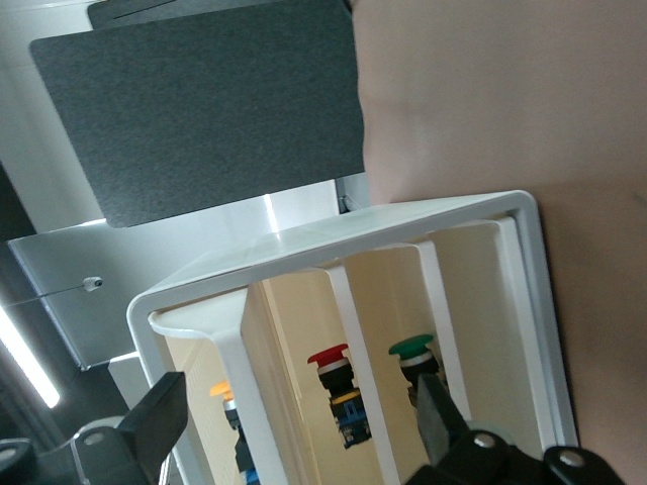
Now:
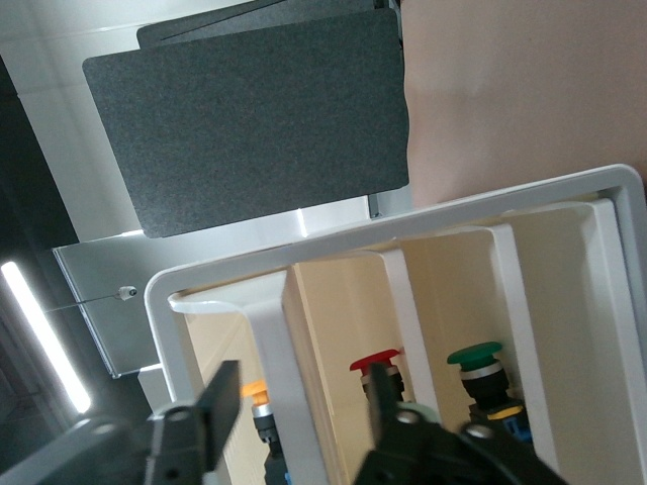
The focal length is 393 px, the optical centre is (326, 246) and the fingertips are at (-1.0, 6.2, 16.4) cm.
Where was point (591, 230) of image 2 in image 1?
[500, 242]
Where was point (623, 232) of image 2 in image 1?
[523, 244]
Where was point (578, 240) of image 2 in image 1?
[492, 249]
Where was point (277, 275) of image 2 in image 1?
[239, 294]
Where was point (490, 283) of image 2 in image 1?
[422, 286]
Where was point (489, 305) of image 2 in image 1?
[424, 303]
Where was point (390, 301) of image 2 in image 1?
[337, 307]
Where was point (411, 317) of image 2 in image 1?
[353, 321]
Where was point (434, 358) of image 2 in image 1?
[374, 351]
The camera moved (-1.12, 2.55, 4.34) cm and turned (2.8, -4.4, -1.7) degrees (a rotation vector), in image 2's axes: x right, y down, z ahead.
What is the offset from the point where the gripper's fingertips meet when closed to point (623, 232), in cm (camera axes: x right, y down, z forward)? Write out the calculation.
In image 1: (523, 244)
Lens distortion: small
Corrected for the turn = (523, 244) rotated by (-2.8, 4.4, 1.7) degrees = (562, 270)
Shift in x = 562 - 623 = -61 px
Pixels from centre = 562 - 326 = 236 px
Depth = (focal length * move right - pixels from centre * move ahead) / shift = (393 * (-1.12) - 236 * 4.34) / (-61) = (-440.16 - 1024.24) / (-61) = -1464.4 / (-61) = 24.0 cm
Right of the camera ≈ 18.4 cm
Down from the camera ≈ -0.9 cm
From the fingertips = (right, down, depth) - fingertips = (18.4, -0.9, 24.0) - (-1.0, 6.2, 16.4) = (19.4, -7.1, 7.6) cm
Would closing now pinch that exact spot? no
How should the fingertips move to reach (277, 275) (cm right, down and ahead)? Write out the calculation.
In image 1: (239, 294)
Lens distortion: small
Corrected for the turn = (239, 294) rotated by (-2.8, 4.4, 1.7) degrees = (268, 311)
Shift in y = 311 - 275 = 36 px
Pixels from centre = 311 - 246 = 65 px
Depth = (focal length * move down - pixels from centre * move ahead) / shift = (393 * 2.55 - 65 * 4.34) / 36 = (1002.15 - 282.1) / 36 = 720.05 / 36 = 20.0 cm
Right of the camera = (x - centre x) * depth / focal length = (277 - 326) * 20.0 / 393 = -2.5 cm
Down from the camera = (y - centre y) * depth / focal length = (275 - 246) * 20.0 / 393 = 1.5 cm
From the fingertips = (right, down, depth) - fingertips = (-2.5, 1.5, 20.0) - (-1.0, 6.2, 16.4) = (-1.5, -4.7, 3.6) cm
Would closing now pinch that exact spot? no
